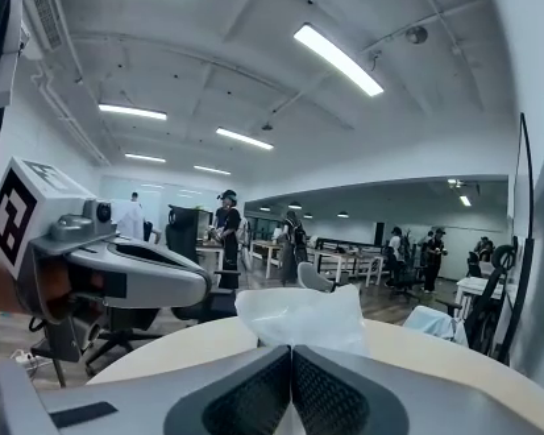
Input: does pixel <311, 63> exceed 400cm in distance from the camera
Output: nope
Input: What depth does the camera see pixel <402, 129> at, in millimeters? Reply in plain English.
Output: The depth of pixel <402, 129> is 2917mm.
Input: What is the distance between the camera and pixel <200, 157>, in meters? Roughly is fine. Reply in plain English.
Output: Relative to the camera, pixel <200, 157> sits at a depth of 6.10m.
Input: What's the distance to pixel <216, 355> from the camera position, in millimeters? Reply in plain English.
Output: The z-distance from the camera to pixel <216, 355> is 407mm.
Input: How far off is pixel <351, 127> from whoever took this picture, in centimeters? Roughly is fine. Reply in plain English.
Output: The range from the camera to pixel <351, 127> is 385cm.
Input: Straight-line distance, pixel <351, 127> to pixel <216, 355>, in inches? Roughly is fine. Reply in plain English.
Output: From pixel <351, 127> to pixel <216, 355> it is 176in.
